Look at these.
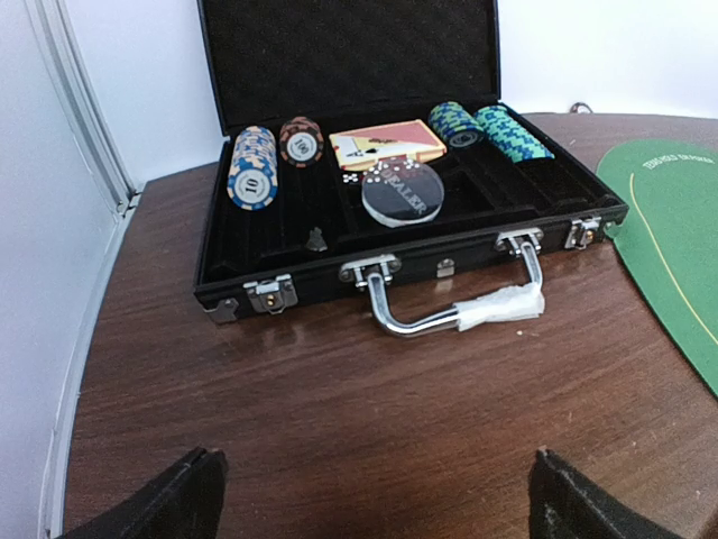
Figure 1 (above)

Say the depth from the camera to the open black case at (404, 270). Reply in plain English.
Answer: Approximately 22.0 centimeters.
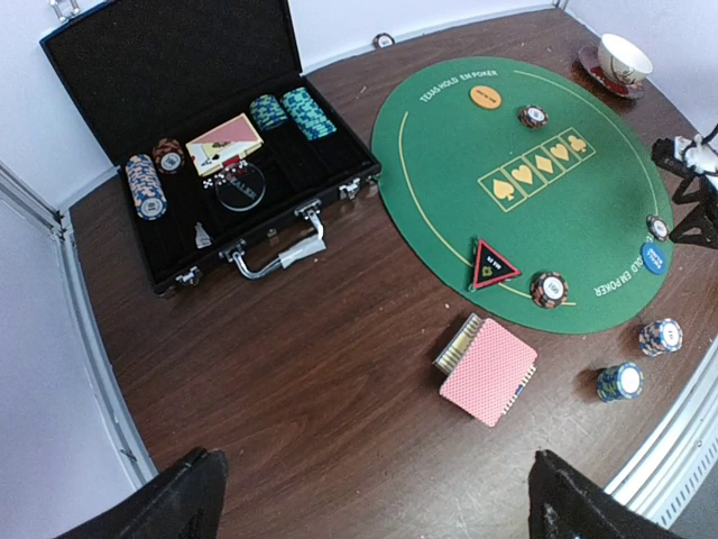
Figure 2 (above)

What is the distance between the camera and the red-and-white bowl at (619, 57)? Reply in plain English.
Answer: Its depth is about 51.2 centimeters.
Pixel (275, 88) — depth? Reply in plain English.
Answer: Estimated at 47.2 centimeters.
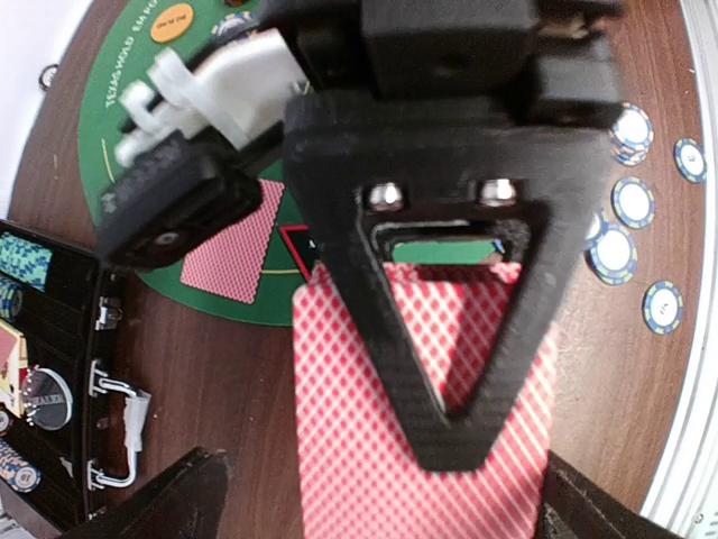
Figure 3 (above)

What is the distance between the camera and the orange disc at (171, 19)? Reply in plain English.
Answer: Its depth is about 28.0 centimeters.
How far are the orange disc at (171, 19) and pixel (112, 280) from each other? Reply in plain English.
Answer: I get 26.2 centimeters.
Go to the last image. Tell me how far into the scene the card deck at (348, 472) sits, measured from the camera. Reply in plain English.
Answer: Roughly 8.7 centimeters from the viewpoint.
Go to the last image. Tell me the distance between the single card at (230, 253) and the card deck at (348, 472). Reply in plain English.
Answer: Approximately 20.7 centimeters.
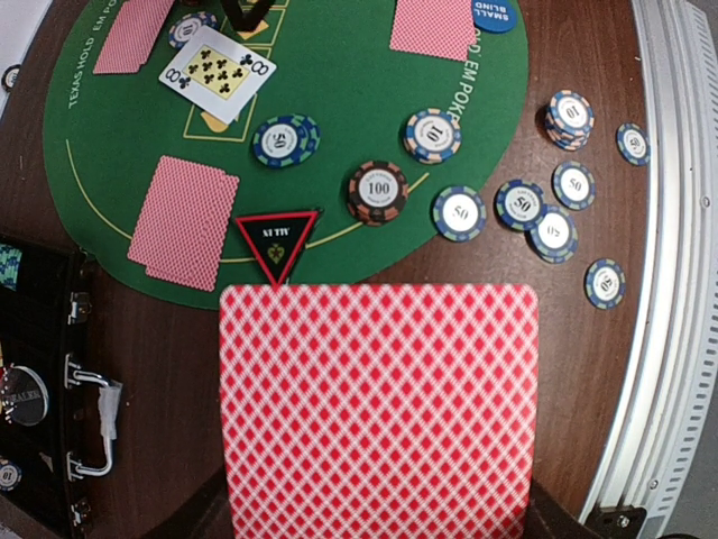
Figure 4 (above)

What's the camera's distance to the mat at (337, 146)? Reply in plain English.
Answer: Looks like 26.5 centimeters.
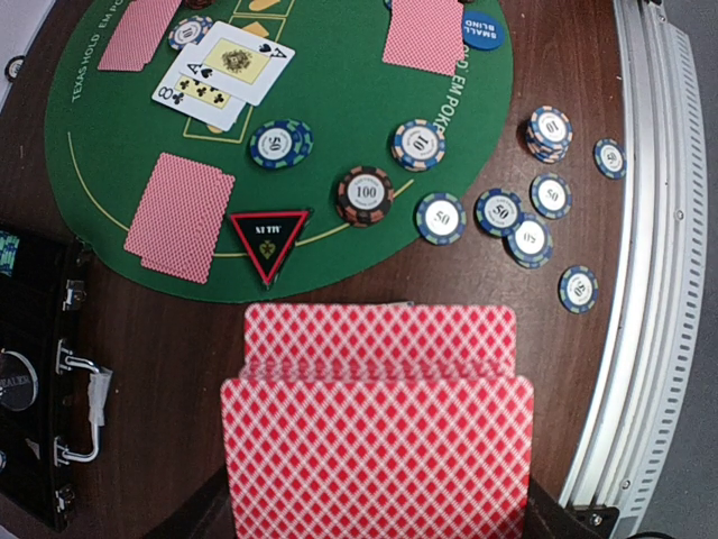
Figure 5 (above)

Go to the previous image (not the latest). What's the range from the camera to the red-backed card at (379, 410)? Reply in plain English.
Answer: It's about 6.6 centimeters away.
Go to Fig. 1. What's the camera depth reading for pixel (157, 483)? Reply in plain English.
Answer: Its depth is about 6.9 centimeters.
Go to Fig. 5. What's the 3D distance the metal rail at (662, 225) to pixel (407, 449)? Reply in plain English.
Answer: Close to 36.8 centimeters.
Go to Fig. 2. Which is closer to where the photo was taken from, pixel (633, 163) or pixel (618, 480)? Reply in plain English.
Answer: Pixel (618, 480), by the look of it.
